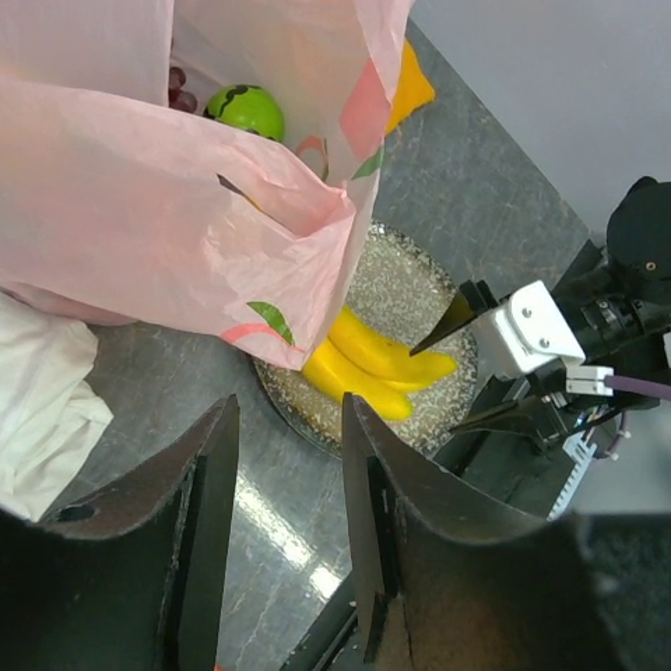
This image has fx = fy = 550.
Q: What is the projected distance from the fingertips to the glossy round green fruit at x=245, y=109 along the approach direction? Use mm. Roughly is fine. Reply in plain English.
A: The approach depth from the fingertips to the glossy round green fruit at x=245, y=109 is about 415 millimetres.
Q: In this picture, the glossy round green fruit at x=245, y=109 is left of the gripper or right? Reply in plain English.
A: In the photo, the glossy round green fruit at x=245, y=109 is found to the left of the gripper.
